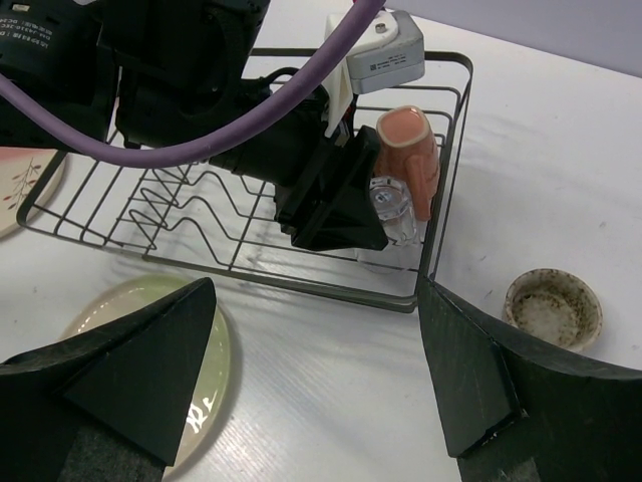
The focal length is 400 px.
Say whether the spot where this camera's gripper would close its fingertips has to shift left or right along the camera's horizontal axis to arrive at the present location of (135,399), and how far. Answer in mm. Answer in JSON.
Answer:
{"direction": "left", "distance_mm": 39}

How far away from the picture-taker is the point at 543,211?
402 mm

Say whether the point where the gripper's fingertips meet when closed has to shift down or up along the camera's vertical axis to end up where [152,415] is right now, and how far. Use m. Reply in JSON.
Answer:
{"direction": "down", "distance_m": 0.026}

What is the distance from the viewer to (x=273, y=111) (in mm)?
137

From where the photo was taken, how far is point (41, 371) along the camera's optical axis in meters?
0.064

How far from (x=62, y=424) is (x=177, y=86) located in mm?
171

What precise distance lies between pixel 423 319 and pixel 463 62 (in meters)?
0.313

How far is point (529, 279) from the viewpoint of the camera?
0.340 m

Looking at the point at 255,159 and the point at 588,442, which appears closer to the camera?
the point at 588,442

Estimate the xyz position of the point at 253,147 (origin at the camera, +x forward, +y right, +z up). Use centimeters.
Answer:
(23.2, -4.5, 5.4)

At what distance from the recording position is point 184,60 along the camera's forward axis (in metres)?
0.188

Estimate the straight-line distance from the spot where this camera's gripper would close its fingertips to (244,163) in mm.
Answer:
122

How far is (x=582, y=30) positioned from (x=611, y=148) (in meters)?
0.146

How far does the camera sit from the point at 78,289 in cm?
46.9

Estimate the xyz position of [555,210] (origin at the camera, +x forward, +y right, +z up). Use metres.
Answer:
(0.400, 0.230, 0.029)

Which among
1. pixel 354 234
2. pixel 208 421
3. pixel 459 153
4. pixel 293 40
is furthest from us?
pixel 293 40

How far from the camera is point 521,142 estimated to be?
0.444 m

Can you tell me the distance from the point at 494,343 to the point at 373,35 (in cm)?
17.5

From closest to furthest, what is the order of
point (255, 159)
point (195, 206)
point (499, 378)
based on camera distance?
1. point (499, 378)
2. point (255, 159)
3. point (195, 206)

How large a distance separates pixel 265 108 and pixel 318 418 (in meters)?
0.300

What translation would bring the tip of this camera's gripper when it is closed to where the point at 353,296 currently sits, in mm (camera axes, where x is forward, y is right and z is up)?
(236, 29, -38)

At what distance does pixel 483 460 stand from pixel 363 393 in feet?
0.936

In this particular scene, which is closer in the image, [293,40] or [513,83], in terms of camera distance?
[513,83]

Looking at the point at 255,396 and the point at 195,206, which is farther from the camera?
the point at 195,206

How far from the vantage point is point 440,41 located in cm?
54.0

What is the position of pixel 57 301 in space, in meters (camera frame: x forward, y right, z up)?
(0.467, -0.324, -0.075)

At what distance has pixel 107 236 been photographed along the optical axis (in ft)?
1.626
